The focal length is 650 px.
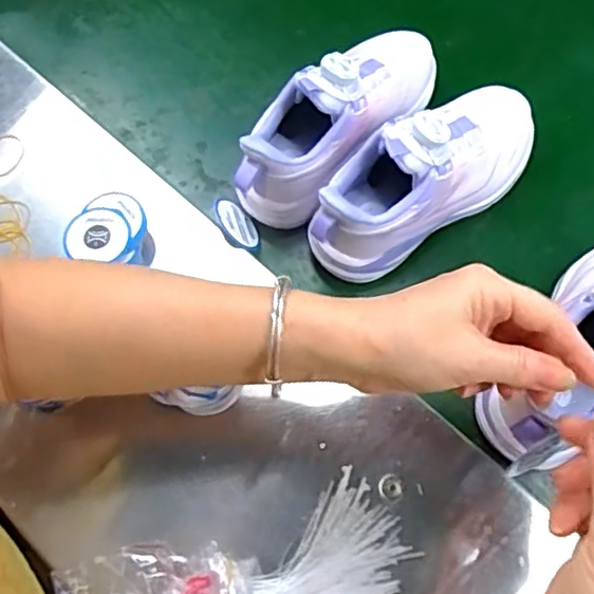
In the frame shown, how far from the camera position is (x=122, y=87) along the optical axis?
1.921 feet

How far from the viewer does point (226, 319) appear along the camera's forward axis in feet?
1.13

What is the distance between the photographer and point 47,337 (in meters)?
0.34

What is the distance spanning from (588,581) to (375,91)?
34.9 cm

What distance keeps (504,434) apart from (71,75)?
48.1 centimetres

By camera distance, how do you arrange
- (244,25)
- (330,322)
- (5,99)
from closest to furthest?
(330,322) → (5,99) → (244,25)

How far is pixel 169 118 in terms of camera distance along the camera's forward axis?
1.884 ft

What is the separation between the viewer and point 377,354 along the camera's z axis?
0.33 meters

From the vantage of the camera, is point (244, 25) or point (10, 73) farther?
point (244, 25)

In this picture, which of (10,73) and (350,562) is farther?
(10,73)

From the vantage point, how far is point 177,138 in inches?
22.30

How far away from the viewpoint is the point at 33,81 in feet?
1.82

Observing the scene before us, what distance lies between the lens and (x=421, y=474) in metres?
0.44

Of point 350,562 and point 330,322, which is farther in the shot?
point 350,562

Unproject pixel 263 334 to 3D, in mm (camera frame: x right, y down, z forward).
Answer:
(-18, 19, 348)

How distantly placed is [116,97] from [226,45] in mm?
119

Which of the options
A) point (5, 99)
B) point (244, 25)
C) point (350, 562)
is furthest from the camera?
point (244, 25)

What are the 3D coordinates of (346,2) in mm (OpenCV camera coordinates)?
(49, -293, 613)

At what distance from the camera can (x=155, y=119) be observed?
57.6cm

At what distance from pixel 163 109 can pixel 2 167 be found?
14.8cm

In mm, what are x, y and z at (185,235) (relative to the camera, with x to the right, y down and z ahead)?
(-90, -51, 518)

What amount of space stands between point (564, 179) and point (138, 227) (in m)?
0.36

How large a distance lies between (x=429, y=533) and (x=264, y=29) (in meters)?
0.46
